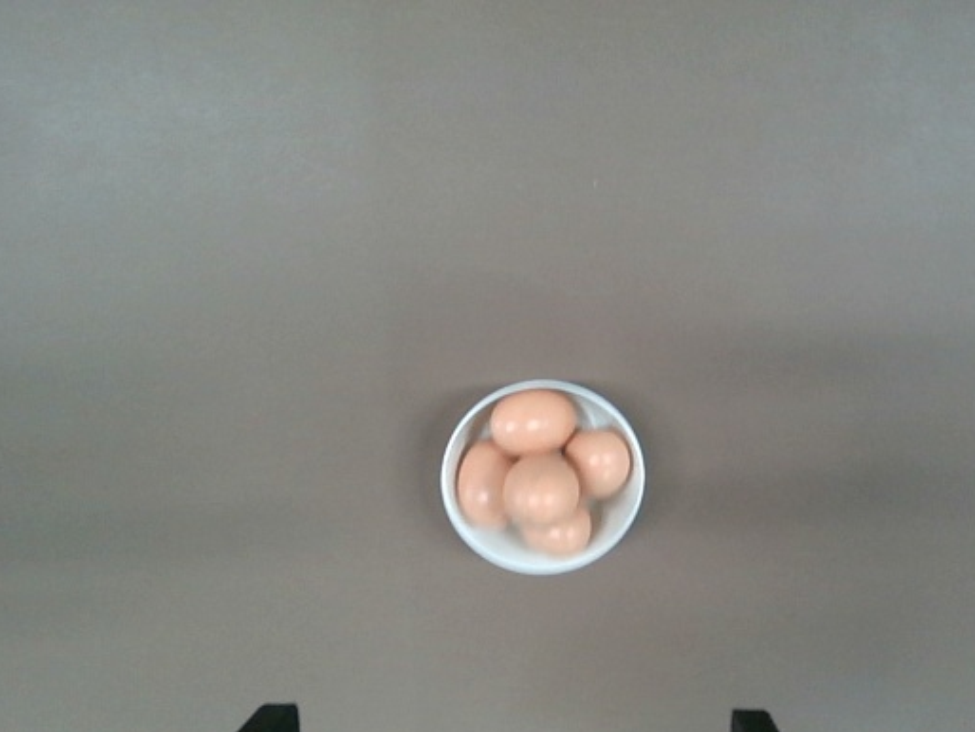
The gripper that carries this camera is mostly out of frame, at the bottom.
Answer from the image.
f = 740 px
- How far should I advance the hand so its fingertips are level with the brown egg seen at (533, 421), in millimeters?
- 263 mm
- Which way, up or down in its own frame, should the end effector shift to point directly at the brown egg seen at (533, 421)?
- Up
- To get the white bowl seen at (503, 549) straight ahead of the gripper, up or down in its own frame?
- Down
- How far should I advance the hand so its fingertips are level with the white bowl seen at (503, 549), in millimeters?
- 289 mm
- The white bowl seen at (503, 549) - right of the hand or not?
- Nope
